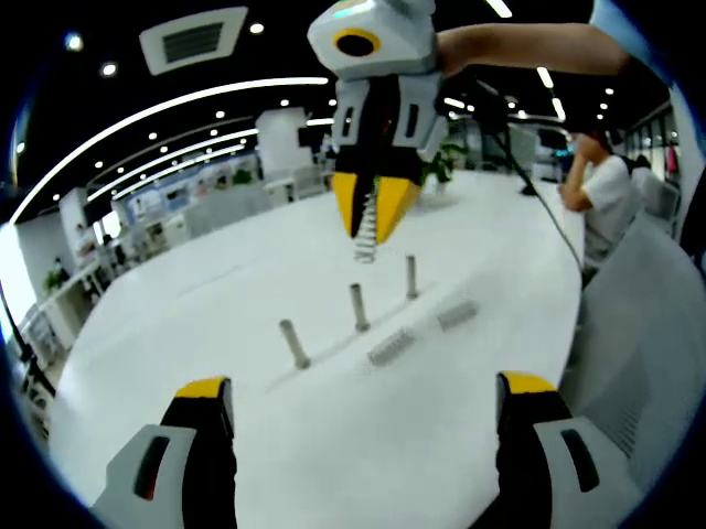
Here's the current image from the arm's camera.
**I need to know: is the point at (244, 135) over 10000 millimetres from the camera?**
no

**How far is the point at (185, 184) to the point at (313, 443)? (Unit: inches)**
about 253.8 inches

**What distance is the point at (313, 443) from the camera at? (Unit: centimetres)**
about 14.7 centimetres

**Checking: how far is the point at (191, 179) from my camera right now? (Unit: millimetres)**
about 4379 millimetres

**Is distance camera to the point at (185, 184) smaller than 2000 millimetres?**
no

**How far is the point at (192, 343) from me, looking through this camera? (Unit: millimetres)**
about 264 millimetres

